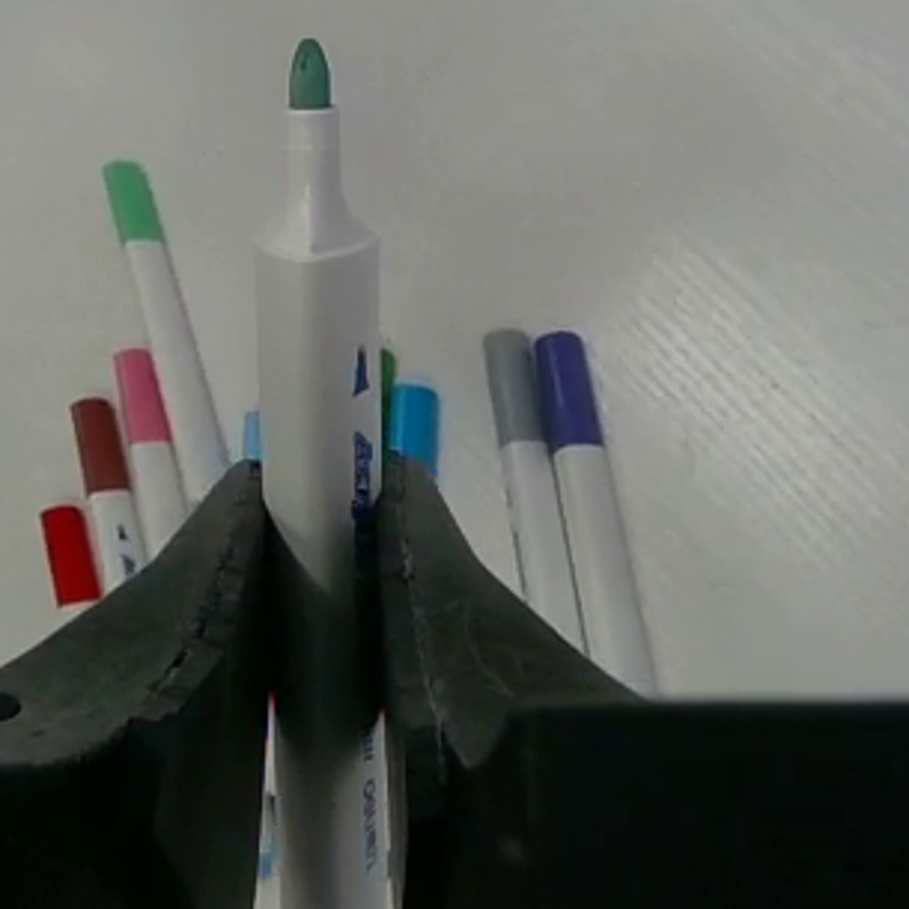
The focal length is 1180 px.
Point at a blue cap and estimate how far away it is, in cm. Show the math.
Position in the image: (567, 406)
Endpoints: (554, 335), (576, 443)
Size in the image = sqrt((576 - 554)**2 + (443 - 335)**2) = 110 px
True size ~ 2.8 cm
Distance from the camera = focal length * true size / size in the image = 1180 * 2.8 / 110 = 30.0 cm
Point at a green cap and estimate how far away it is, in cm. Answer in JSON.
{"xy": [132, 198], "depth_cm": 37.0}
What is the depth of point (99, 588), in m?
0.338
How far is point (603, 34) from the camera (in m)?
0.321
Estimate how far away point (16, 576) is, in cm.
35.4
